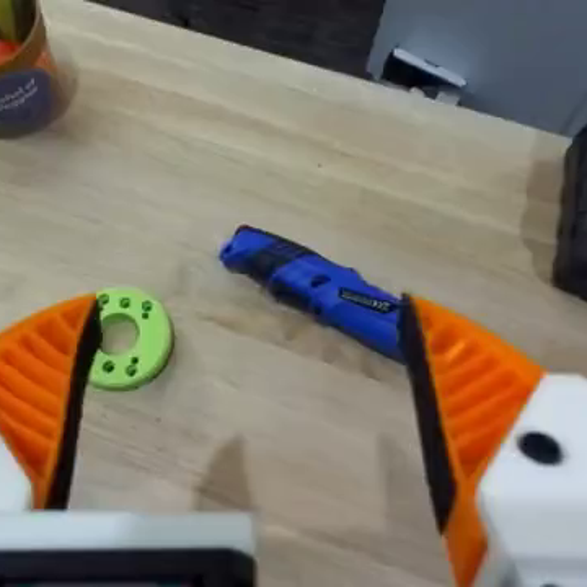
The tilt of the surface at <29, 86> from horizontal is 85 deg.
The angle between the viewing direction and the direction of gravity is 22 deg.
